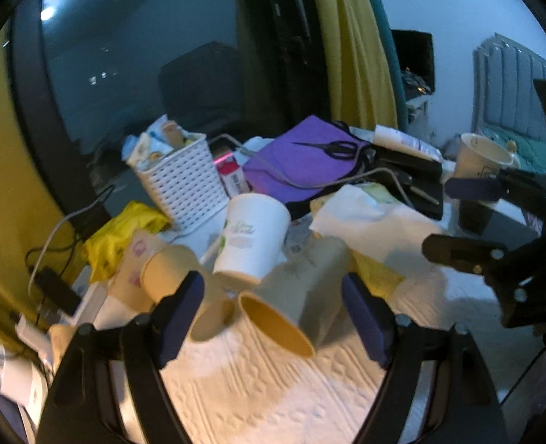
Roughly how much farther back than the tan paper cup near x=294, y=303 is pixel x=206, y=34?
0.332 metres
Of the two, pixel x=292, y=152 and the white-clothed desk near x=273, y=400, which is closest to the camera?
the white-clothed desk near x=273, y=400
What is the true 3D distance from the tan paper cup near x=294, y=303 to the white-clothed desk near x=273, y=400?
0.093 metres
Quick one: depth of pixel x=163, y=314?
0.076 metres
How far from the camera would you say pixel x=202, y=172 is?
0.288 metres
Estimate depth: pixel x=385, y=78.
0.669 metres
